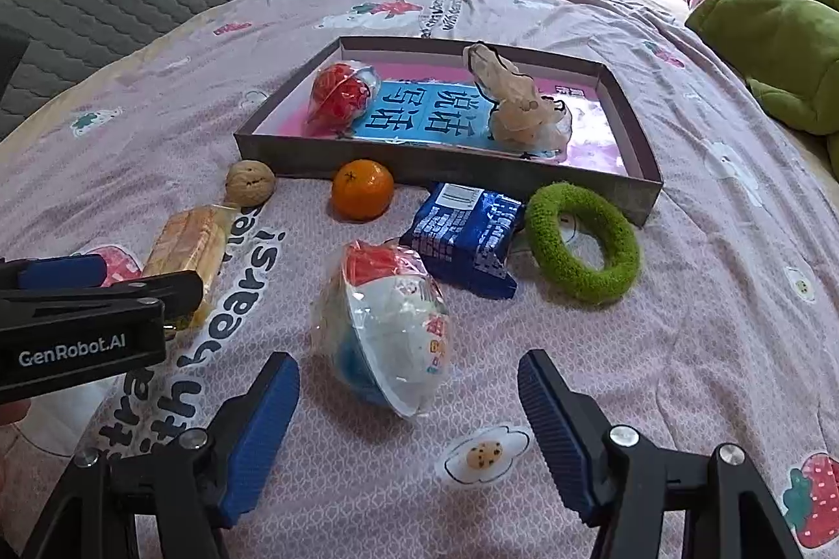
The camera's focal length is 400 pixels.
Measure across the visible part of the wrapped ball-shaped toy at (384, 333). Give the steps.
Actual size ≈ 5.6 cm
Edge pixels: (357, 394), (419, 257)
Apparent size = √((419 - 357)² + (394 - 257)²) = 150 px
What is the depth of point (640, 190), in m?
0.224
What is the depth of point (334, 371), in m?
0.141
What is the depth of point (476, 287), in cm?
19.6
